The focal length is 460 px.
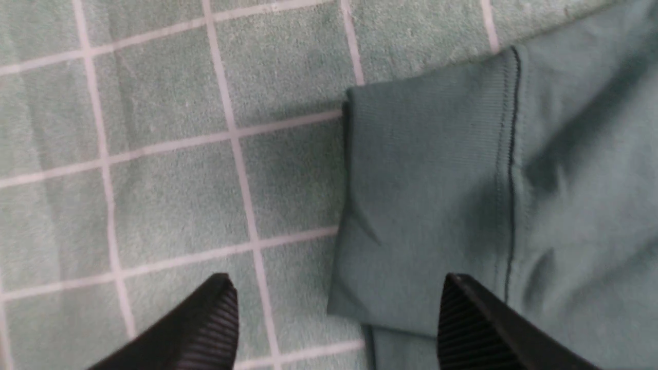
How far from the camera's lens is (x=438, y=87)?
0.152 m

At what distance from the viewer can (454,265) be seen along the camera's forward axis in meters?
0.154

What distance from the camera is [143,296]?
0.161m

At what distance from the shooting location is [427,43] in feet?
0.525

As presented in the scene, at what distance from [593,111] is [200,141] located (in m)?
0.132

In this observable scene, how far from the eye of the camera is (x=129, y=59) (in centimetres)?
16.5

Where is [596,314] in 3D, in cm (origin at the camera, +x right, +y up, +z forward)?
(8.3, -3.9, 14.7)

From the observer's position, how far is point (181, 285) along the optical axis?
0.161 m

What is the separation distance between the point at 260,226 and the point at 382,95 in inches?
2.39

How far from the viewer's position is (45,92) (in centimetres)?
16.6

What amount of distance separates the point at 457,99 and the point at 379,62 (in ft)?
0.099

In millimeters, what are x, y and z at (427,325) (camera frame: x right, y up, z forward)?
(32, -45, 155)

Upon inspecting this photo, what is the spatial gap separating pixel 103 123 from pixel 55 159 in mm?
21

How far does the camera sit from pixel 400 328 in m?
0.155

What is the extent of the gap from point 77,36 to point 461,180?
0.471 feet

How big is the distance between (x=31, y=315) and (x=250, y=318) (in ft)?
0.253

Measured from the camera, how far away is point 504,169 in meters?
0.154

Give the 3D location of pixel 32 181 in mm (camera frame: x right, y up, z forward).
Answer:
(-106, 3, 165)
